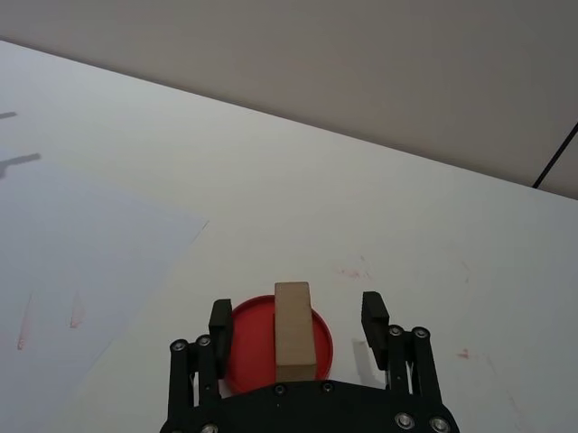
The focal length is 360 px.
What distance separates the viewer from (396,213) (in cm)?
31.5

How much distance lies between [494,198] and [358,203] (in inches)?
5.66

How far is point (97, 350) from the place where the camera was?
0.216 metres

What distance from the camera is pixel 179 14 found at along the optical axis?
0.387 meters

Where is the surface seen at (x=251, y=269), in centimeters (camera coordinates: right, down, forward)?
(-2.9, 3.9, 26.1)

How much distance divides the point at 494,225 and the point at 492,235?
14 millimetres

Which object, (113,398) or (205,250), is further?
(205,250)

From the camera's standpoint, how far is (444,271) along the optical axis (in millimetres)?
279

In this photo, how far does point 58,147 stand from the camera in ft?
1.066

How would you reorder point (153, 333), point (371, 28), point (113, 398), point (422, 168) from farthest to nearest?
point (422, 168) → point (371, 28) → point (153, 333) → point (113, 398)

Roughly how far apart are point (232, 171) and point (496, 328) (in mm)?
246

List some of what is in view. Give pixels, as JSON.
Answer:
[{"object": "untouched stamp", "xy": [294, 341]}]

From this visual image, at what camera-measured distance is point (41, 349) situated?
0.699 ft

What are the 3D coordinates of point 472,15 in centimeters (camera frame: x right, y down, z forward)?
(15.5, -17.2, 30.0)

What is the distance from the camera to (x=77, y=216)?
10.79 inches

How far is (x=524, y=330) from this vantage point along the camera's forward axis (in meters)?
0.254

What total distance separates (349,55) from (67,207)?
0.957ft

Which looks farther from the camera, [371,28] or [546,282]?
[371,28]
